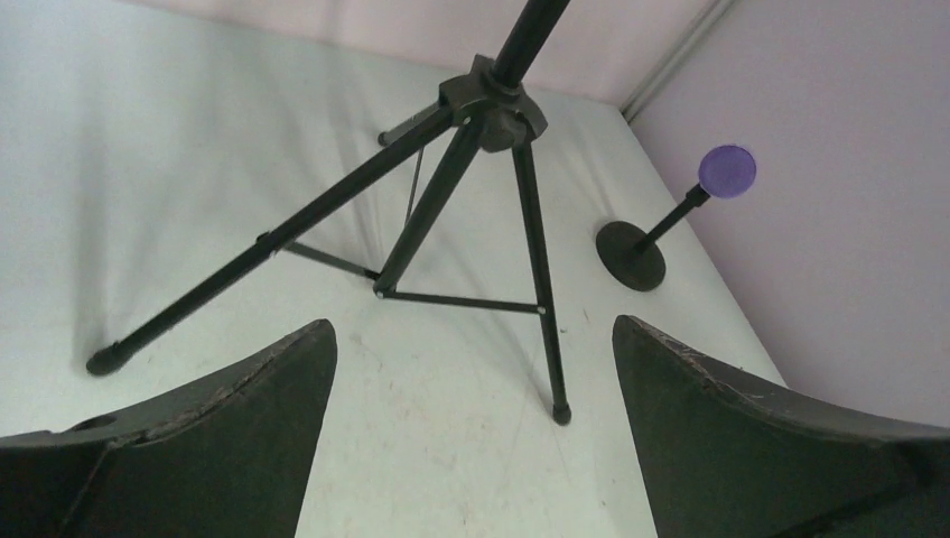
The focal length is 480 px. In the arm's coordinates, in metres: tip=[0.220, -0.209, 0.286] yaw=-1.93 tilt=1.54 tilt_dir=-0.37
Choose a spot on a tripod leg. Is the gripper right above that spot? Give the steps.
Tripod leg: at (113, 355)
Where the gripper would land: (303, 506)
Error right in the picture ≈ -0.149 m
Error up in the picture ≈ 0.079 m
Picture right, in the arm's axes = (cos(yaw), sin(yaw)) = (cos(-1.93), sin(-1.93)) = (-0.352, -0.936)
Picture up, in the arm's axes = (-sin(yaw), cos(yaw)) = (0.936, -0.352)
Move = error right × picture right + error up × picture up = -0.149 × (-0.352, -0.936) + 0.079 × (0.936, -0.352) = (0.126, 0.112) m
Target = tip + move = (0.220, -0.209) + (0.126, 0.112) = (0.346, -0.097) m
Length of the move = √(0.126² + 0.112²) = 0.169 m
Lined up (within 0.02 m)? 0.169 ≥ 0.02, so no
